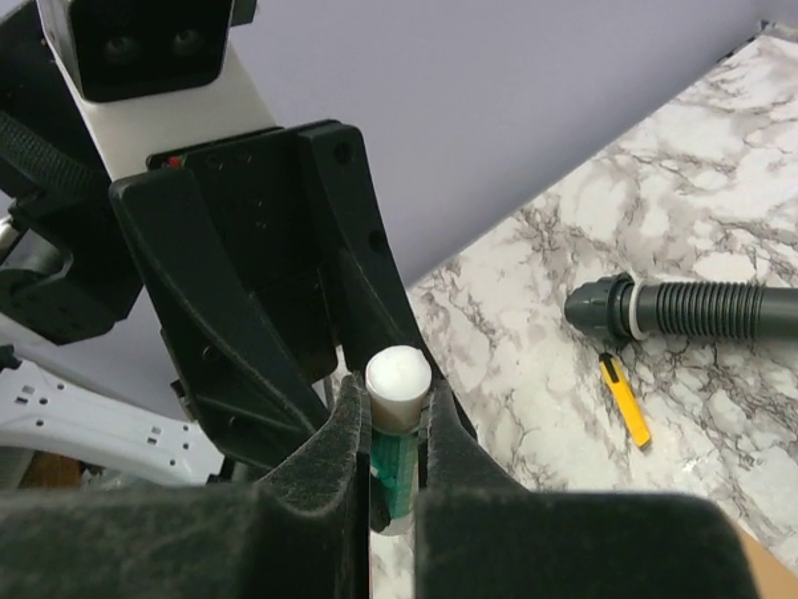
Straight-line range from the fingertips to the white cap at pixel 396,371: 17 mm.
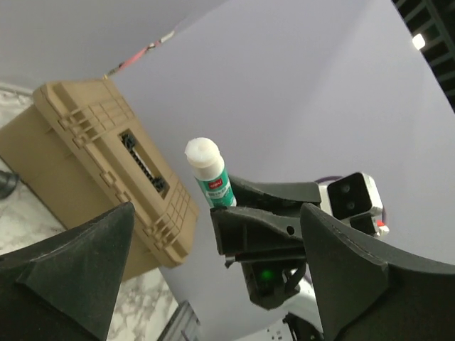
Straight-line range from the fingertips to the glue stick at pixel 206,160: 27 mm.
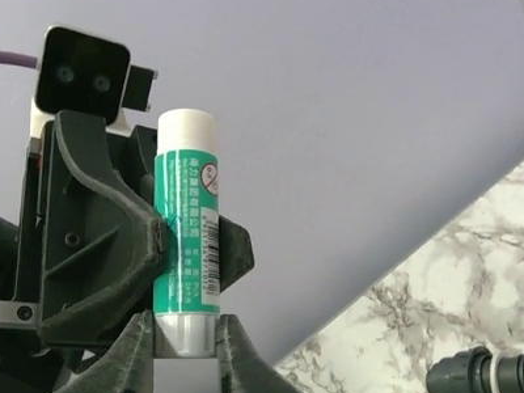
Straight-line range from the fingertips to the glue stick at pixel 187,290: 14 mm.
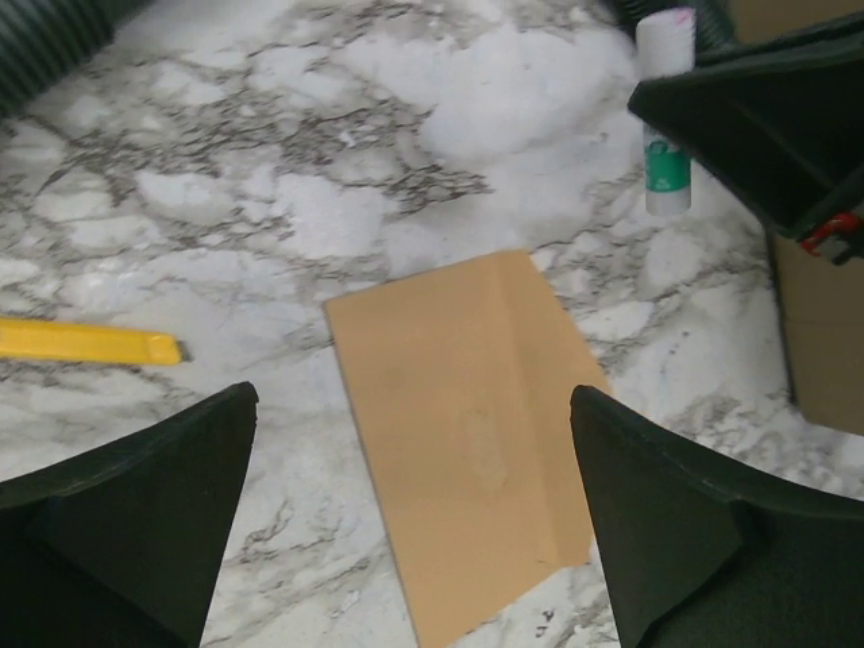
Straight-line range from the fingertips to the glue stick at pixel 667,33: 172 mm.
